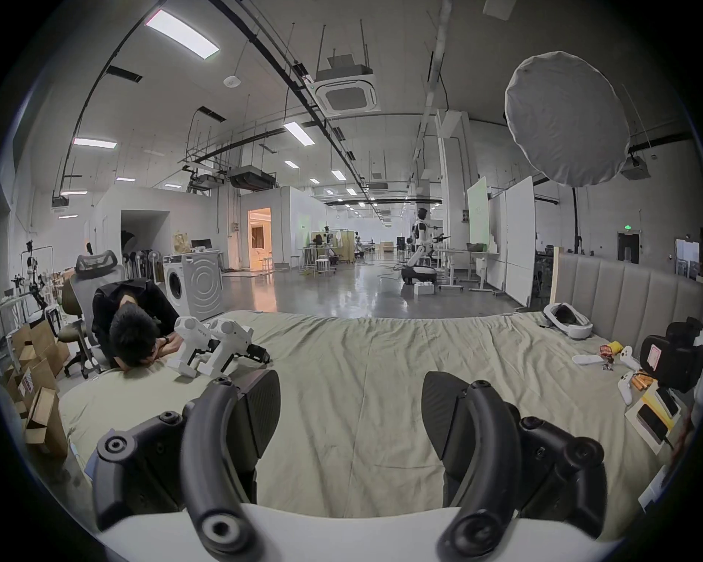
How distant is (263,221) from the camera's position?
7.077 m

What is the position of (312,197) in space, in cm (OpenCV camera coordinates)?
(-146.8, -312.7, 738.9)

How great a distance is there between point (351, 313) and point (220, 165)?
677.6cm

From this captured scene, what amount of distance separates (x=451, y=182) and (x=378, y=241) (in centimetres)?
302.6

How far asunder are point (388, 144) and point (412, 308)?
6.188m

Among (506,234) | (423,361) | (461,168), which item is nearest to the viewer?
(423,361)

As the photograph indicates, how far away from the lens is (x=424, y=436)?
0.323 meters

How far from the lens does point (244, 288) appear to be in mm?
4377

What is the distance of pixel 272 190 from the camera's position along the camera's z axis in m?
6.737

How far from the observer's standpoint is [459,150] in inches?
191.25

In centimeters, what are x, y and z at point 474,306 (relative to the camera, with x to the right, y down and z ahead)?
(174.9, 36.0, 265.4)

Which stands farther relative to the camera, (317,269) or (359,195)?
(359,195)

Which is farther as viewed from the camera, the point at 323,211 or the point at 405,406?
the point at 323,211

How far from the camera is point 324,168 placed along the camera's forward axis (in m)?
7.021

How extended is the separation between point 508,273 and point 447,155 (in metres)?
4.142

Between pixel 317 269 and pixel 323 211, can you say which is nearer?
pixel 317 269

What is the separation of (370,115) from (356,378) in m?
6.949

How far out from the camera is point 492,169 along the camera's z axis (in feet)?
16.797

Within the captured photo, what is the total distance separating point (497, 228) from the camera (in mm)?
3186

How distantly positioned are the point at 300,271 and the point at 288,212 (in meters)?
2.152

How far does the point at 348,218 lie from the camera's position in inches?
287.26

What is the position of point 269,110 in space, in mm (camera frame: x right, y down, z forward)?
(-2048, -4243, 3846)

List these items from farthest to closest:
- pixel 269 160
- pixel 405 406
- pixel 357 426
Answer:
pixel 269 160, pixel 405 406, pixel 357 426
